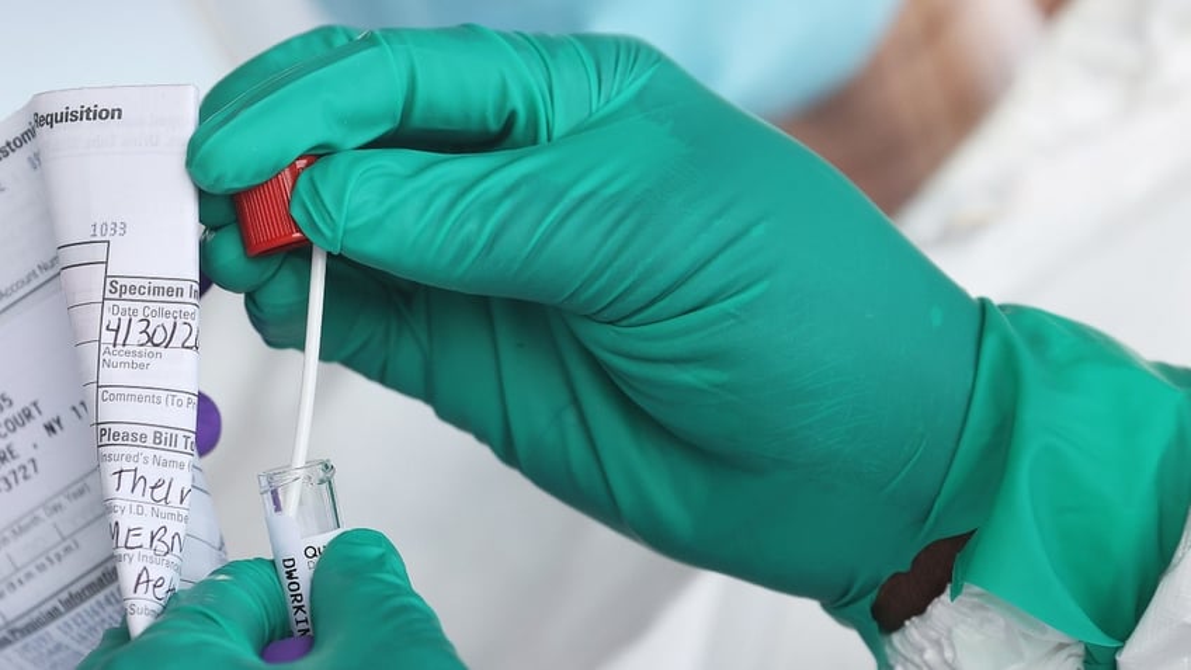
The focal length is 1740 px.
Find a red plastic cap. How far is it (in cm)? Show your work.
Position in the image: (271, 212)
Endpoints: (256, 254), (299, 156)
Size in the image = sqrt((299 - 256)^2 + (254 - 156)^2) = 107 px
Real size ≈ 2.0 cm
Distance = focal length * real size / size in the image = 1740 * 2.0 / 107 = 32.5 cm
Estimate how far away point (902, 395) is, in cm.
37.4
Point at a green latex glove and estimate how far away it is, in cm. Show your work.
Position in the image: (610, 291)
Endpoints: (222, 83), (969, 527)
Size in the image = sqrt((969 - 222)^2 + (527 - 83)^2) = 869 px
Real size ≈ 18.2 cm
Distance = focal length * real size / size in the image = 1740 * 18.2 / 869 = 36.4 cm
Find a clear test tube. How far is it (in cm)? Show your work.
Position in the image: (299, 530)
Endpoints: (297, 636), (302, 465)
Size in the image = sqrt((302 - 297)^2 + (636 - 465)^2) = 171 px
Real size ≈ 3.2 cm
Distance = focal length * real size / size in the image = 1740 * 3.2 / 171 = 32.6 cm
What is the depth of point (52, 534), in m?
0.344
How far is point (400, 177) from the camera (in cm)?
33.7
